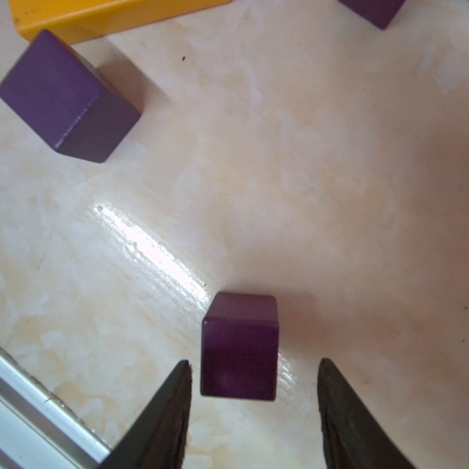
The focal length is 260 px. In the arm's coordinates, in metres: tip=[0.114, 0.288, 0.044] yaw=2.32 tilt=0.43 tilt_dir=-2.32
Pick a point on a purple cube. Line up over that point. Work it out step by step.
Purple cube: pixel (240, 321)
Where the gripper would land: (253, 368)
Error right in the picture: about -0.005 m
Error up in the picture: about 0.017 m
Picture right, in the arm's axes = (cos(yaw), sin(yaw)) = (cos(2.32), sin(2.32)) = (-0.681, 0.732)
Picture up, in the arm's axes = (-sin(yaw), cos(yaw)) = (-0.732, -0.681)
Move = error right * picture right + error up * picture up = -0.005 * (-0.681, 0.732) + 0.017 * (-0.732, -0.681) = (-0.009, -0.015) m
New position = tip + move = (0.114, 0.288) + (-0.009, -0.015) = (0.105, 0.273) m
Distance to move = sqrt((-0.009)^2 + (-0.015)^2) = 0.017 m
Lined up before the move (within 0.02 m)? 0.017 < 0.02, so yes
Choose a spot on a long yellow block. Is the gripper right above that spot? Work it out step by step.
Long yellow block: pixel (79, 20)
Where the gripper would land: (253, 368)
Error right in the picture: about -0.074 m
Error up in the picture: about 0.129 m
Picture right, in the arm's axes = (cos(yaw), sin(yaw)) = (cos(2.32), sin(2.32)) = (-0.681, 0.732)
Picture up, in the arm's axes = (-sin(yaw), cos(yaw)) = (-0.732, -0.681)
Move = error right * picture right + error up * picture up = -0.074 * (-0.681, 0.732) + 0.129 * (-0.732, -0.681) = (-0.044, -0.142) m
New position = tip + move = (0.114, 0.288) + (-0.044, -0.142) = (0.070, 0.146) m
Distance to move = sqrt((-0.044)^2 + (-0.142)^2) = 0.149 m
Lined up (within 0.02 m)? 0.149 >= 0.02, so no
